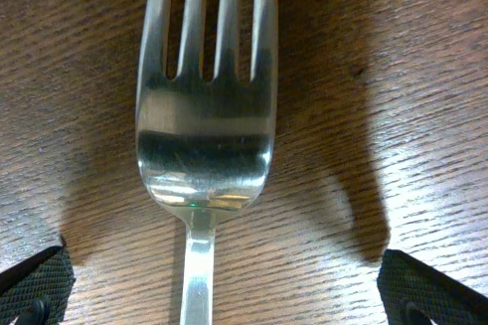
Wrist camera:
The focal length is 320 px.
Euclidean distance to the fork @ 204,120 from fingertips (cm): 5.0
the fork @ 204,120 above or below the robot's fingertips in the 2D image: above
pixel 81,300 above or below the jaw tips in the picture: below
